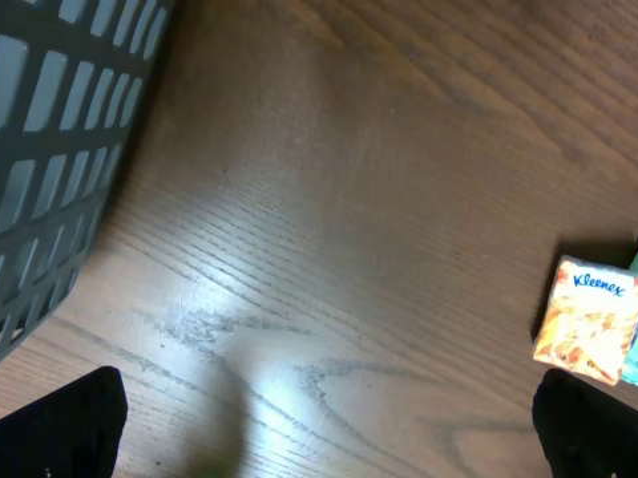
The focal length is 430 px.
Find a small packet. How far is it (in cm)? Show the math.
Location: (600, 294)
Endpoints: (548, 304), (633, 332)
Span in pixels = √((633 − 548)² + (332 − 304)²) = 89 px
Real span ≈ 5.8 cm
Distance from the camera = focal length × real span ÷ span in pixels = 430 × 5.8 ÷ 89 = 28.0 cm
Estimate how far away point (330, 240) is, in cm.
29.7
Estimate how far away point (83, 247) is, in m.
0.261
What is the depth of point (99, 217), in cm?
27.2
